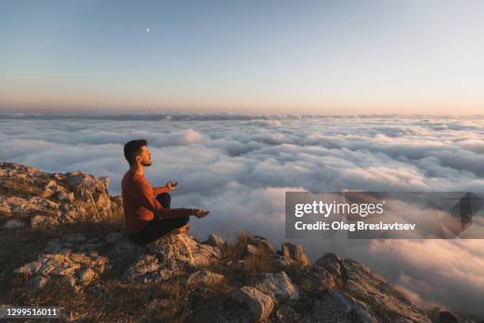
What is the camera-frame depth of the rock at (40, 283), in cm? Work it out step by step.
Edge pixels: (31, 281), (48, 281)
Physical span across the view ≈ 26.8 cm
Span in the image = 48 - 31 = 17 px
Focal length ≈ 220 px
Distance from the camera = focal length * physical span / span in the image = 220 * 26.8 / 17 = 346.8 cm
